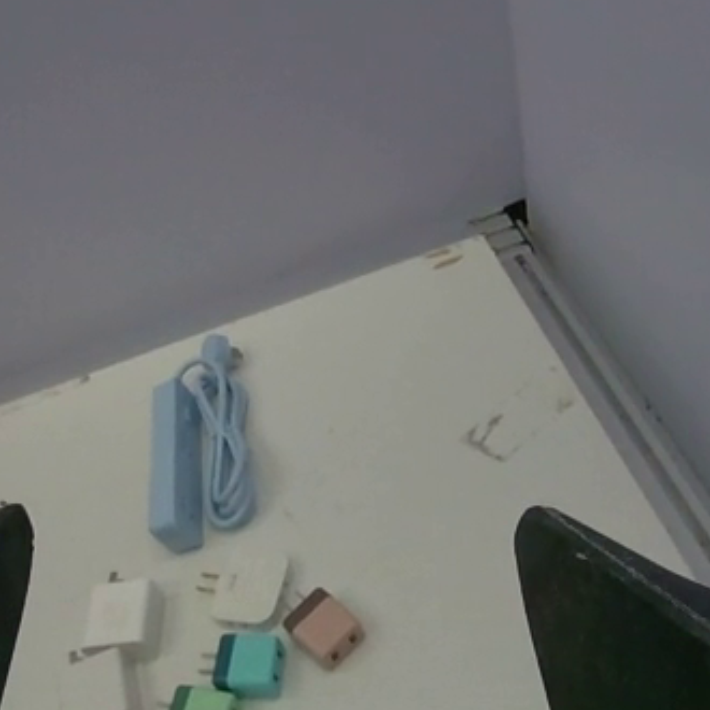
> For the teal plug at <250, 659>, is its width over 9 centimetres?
No.
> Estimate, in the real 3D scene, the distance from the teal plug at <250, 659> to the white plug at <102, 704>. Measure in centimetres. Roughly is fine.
12 centimetres.
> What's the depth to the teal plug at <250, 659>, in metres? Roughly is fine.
0.60 metres.
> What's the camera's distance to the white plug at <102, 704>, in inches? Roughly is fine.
24 inches.
